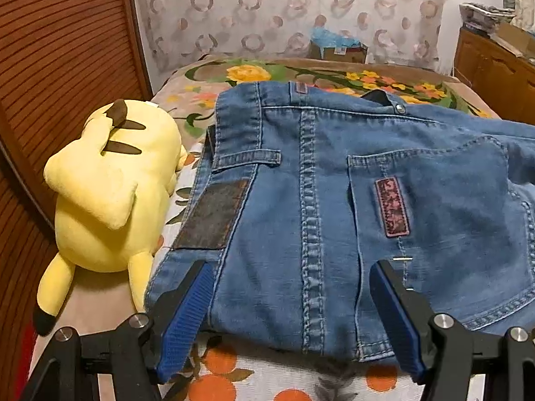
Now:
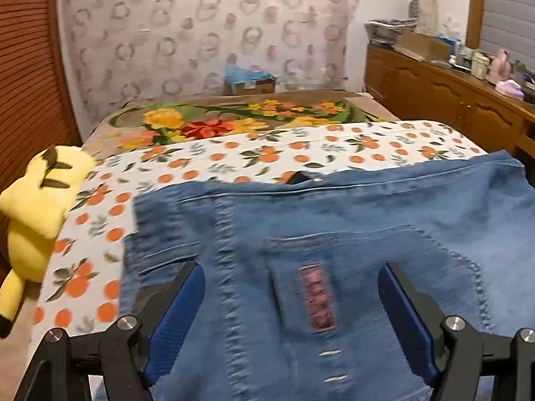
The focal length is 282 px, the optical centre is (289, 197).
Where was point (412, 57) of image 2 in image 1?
[509, 50]
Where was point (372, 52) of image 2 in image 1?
[465, 36]
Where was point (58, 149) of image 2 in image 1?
[128, 104]
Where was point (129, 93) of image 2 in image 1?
[204, 45]
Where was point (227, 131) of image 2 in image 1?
hidden
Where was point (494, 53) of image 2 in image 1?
out of view
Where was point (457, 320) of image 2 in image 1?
on the gripper
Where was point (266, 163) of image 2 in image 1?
hidden
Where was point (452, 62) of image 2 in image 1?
out of view
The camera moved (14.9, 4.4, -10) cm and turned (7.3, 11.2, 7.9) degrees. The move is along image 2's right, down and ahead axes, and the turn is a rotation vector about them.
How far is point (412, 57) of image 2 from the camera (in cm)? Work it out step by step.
Match in image 1: (509, 50)
Lens distortion: too large to triangulate
Depth by eye ≈ 162.1 cm
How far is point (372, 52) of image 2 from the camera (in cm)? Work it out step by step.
Match in image 1: (465, 36)
Lens distortion: too large to triangulate
Depth by eye ≈ 202.3 cm
